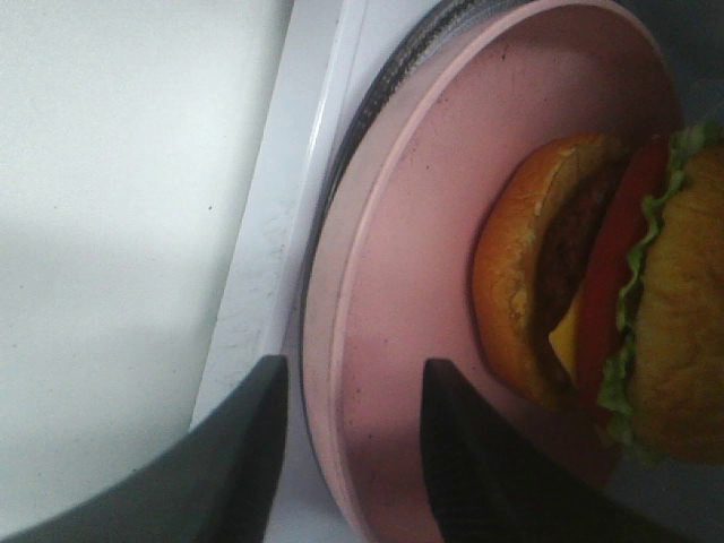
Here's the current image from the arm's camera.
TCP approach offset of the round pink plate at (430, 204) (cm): 7
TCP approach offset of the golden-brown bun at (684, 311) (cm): 2
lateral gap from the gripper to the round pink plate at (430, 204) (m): 0.02 right
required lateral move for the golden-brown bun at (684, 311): right
